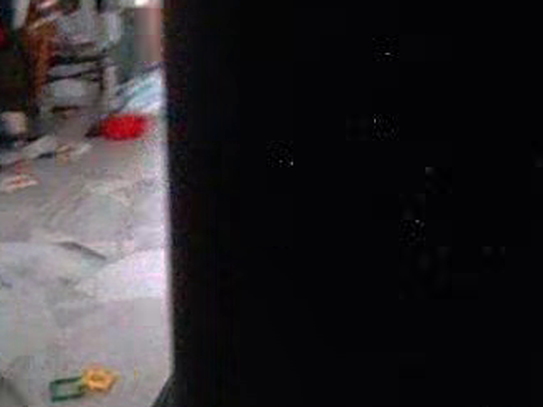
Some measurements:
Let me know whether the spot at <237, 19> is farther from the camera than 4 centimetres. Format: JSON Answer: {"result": true}
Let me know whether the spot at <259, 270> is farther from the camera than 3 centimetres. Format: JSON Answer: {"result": true}
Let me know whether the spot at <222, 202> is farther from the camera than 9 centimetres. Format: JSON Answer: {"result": false}
